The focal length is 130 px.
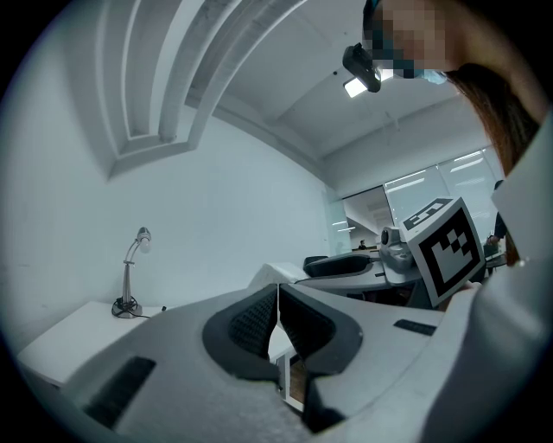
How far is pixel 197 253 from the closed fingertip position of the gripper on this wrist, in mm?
839

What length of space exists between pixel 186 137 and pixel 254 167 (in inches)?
26.91

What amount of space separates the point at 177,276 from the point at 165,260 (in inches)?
4.74

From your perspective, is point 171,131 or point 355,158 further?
point 355,158

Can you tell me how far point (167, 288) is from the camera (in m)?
0.57

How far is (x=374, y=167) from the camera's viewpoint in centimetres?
214.0

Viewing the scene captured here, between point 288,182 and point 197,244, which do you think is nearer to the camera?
point 197,244

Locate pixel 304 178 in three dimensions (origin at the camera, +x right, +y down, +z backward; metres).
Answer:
(0.406, -0.628, -1.884)

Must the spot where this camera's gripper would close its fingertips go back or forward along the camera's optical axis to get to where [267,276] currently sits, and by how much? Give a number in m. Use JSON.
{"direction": "forward", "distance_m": 0.046}

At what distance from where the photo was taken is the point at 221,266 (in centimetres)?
83.3

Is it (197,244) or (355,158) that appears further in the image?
(355,158)

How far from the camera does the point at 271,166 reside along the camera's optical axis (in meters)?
1.45

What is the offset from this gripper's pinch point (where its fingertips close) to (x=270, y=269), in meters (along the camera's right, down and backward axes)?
(-0.017, 0.008, -0.046)

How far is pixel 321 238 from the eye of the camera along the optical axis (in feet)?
5.92

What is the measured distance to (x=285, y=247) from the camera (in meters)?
1.29

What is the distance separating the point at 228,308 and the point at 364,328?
0.07 meters

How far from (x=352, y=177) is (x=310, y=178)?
112.5 centimetres

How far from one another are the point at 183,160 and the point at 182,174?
12.2 centimetres

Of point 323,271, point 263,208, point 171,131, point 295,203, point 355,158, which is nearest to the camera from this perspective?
point 323,271

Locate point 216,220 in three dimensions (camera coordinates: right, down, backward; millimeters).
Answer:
(-439, -2, -890)

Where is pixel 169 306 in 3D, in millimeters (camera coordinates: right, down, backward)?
(-621, 499, -543)

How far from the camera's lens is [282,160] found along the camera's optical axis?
1.62 metres

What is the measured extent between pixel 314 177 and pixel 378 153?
61.04 inches

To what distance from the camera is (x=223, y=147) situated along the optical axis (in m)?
1.06

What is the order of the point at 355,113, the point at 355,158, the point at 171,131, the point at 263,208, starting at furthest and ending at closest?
the point at 355,158 → the point at 355,113 → the point at 263,208 → the point at 171,131

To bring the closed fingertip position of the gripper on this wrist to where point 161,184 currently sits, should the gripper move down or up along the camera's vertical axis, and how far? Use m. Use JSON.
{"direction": "up", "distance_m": 0.288}

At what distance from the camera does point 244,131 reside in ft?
4.21
